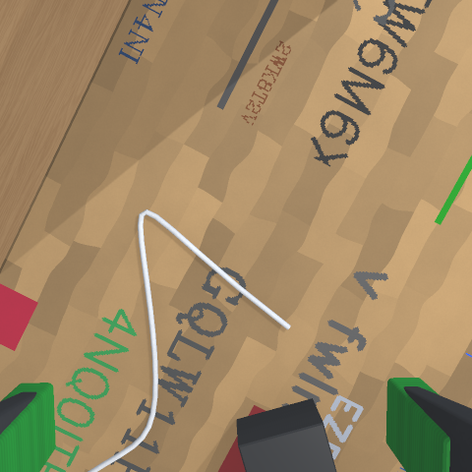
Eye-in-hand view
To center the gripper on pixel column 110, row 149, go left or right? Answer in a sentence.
Relative to my fingers, pixel column 110, row 149 is on my left.
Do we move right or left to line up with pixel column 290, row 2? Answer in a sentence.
Relative to my fingers, pixel column 290, row 2 is on my right.
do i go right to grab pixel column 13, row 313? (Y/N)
N
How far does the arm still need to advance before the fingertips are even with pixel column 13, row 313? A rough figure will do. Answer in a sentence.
Looking down the gripper's axis, the fingertips are behind pixel column 13, row 313 by 12 cm.
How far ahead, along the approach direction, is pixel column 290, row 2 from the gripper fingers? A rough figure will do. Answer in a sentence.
For the fingertips to be even with pixel column 290, row 2, the arm must advance 11 cm.
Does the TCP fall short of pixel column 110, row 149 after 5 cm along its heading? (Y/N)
Y
